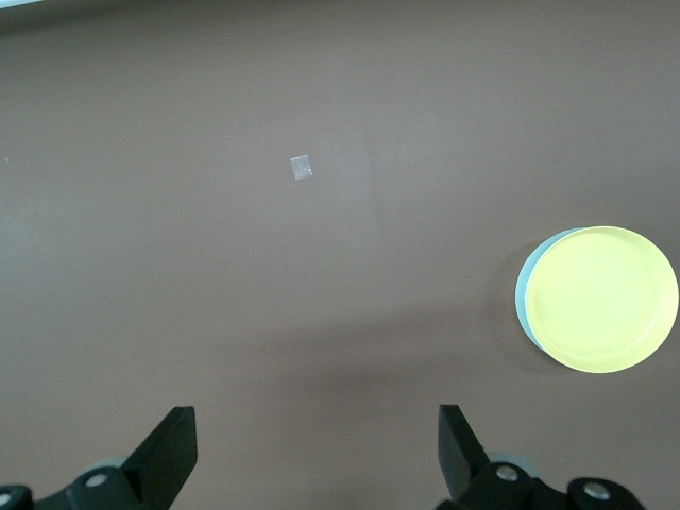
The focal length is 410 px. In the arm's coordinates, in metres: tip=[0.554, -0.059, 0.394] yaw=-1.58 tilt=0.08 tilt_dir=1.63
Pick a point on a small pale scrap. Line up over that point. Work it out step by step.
Small pale scrap: pixel (301, 165)
Where the gripper would land: (358, 278)
Offset right in the image ≈ -0.074 m
Offset up in the image ≈ 0.152 m
Image right, in the arm's axes = (cos(yaw), sin(yaw)) = (cos(-1.58), sin(-1.58)) = (-0.009, -1.000)
Image up, in the arm's axes = (-sin(yaw), cos(yaw)) = (1.000, -0.009)
Move = offset right × image right + offset up × image up = -0.074 × (-0.009, -1.000) + 0.152 × (1.000, -0.009) = (0.153, 0.073) m
New position = tip + move = (0.554, -0.059) + (0.153, 0.073) = (0.707, 0.014) m
Length of the move = √(0.153² + 0.073²) = 0.170 m
Already lined up (within 0.02 m)? 0.170 ≥ 0.02, so no
